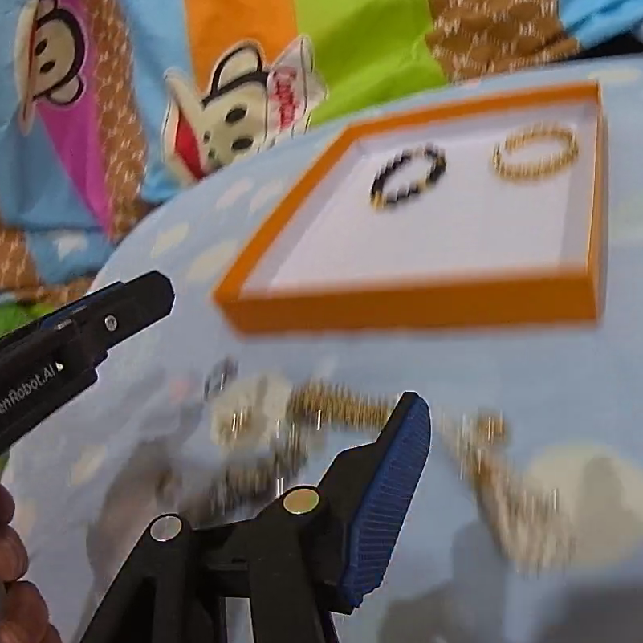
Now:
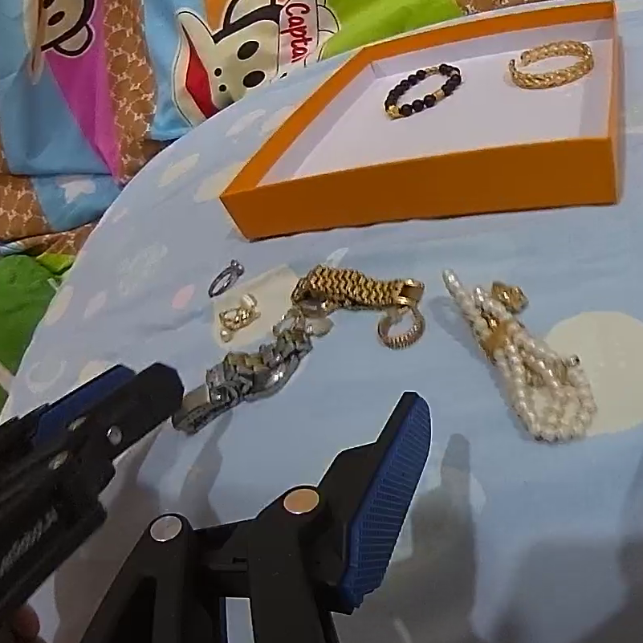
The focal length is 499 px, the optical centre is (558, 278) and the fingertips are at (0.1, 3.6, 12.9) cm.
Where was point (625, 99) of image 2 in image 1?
[609, 198]
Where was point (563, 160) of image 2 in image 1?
[544, 278]
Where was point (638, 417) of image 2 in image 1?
[614, 551]
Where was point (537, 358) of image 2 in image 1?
[519, 496]
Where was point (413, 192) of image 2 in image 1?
[400, 303]
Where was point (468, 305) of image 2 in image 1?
[454, 442]
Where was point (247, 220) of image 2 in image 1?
[240, 317]
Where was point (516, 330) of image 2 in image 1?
[500, 464]
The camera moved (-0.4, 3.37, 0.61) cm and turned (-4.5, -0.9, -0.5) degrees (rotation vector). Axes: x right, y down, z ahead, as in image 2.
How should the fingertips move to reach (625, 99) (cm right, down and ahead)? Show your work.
Match in image 1: (609, 198)
Lens distortion: too large to triangulate
Estimated depth ≈ 26.3 cm
Right of the camera ≈ 3.7 cm
Down from the camera ≈ -9.9 cm
Offset = (right, down, depth) − fingertips = (3.7, -9.9, 26.3) − (0.1, 3.6, 12.9) = (3.6, -13.5, 13.4) cm
Between the fingers? no
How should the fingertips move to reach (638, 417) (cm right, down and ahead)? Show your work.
Match in image 1: (614, 551)
Lens distortion: too large to triangulate
Estimated depth ≈ 13.5 cm
Right of the camera = (x − centre x) × depth ÷ focal length = (638 − 558) × 13.5 ÷ 499 = 2.2 cm
Down from the camera = (y − centre y) × depth ÷ focal length = (417 − 278) × 13.5 ÷ 499 = 3.8 cm
Offset = (right, down, depth) − fingertips = (2.2, 3.8, 13.5) − (0.1, 3.6, 12.9) = (2.1, 0.2, 0.6) cm
Between the fingers? maybe
